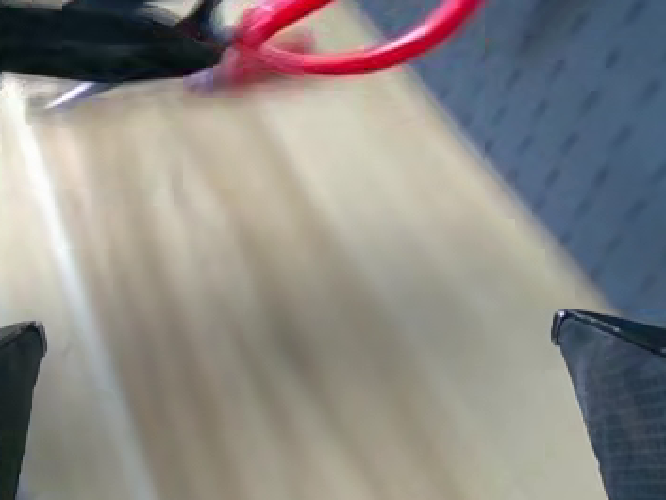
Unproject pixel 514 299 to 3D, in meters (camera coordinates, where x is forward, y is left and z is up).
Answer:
(0.373, -0.086, -0.024)

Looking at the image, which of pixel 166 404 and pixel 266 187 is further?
pixel 266 187

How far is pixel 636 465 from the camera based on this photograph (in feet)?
0.296

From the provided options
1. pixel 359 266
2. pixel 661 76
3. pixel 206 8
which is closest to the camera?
pixel 206 8

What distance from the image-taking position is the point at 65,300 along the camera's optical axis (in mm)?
349

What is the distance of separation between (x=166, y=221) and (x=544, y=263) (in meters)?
0.193

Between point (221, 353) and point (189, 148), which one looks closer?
point (221, 353)

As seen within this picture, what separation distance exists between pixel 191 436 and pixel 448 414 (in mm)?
113

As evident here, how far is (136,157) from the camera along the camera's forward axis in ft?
1.350

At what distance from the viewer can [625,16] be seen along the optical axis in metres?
0.317

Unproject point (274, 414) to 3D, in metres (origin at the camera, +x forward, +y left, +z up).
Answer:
(0.326, 0.026, -0.072)

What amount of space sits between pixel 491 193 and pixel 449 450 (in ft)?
0.494

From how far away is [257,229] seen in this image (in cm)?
38.8

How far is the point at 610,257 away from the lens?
362 mm

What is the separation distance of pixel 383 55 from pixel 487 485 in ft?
0.596

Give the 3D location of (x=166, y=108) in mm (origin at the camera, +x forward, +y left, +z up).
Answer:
(438, 99, 84)

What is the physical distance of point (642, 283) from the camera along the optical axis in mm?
350

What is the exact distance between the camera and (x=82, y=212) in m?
0.383

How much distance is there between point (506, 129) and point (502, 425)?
15.8cm

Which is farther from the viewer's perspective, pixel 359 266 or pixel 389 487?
pixel 359 266

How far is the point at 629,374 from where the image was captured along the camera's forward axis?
3.64 inches

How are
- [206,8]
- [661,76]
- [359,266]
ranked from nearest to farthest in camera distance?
[206,8]
[661,76]
[359,266]

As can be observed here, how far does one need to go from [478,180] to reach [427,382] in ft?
0.424
